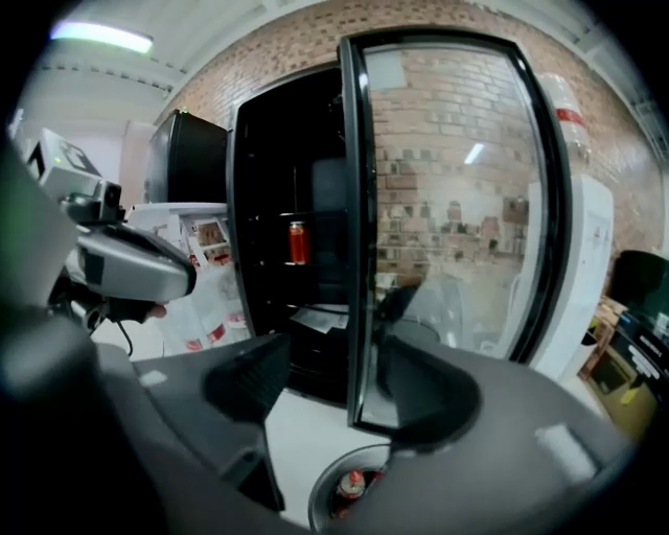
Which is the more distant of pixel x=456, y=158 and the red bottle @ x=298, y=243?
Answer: That's pixel x=456, y=158.
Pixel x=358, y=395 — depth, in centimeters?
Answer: Depth: 32.9 centimeters.
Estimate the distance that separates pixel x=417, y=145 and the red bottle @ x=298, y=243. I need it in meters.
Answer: approx 0.625 meters
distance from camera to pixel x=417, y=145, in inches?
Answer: 20.6 inches from the camera.
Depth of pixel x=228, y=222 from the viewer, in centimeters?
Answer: Somewhere near 39.2 centimeters.
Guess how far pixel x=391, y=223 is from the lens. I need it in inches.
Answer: It's roughly 25.1 inches from the lens.
